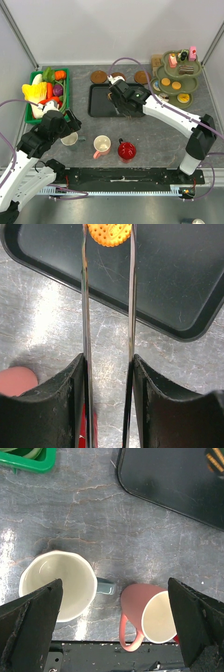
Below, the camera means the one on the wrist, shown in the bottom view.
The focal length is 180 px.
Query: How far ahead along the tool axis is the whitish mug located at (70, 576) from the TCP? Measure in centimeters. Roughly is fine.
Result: Around 8 cm forward.
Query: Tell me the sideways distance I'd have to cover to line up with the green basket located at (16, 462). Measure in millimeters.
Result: My estimate is 118 mm to the left.
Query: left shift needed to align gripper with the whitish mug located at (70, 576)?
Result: Yes.
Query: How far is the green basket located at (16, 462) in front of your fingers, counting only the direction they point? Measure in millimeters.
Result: Close to 150 mm.
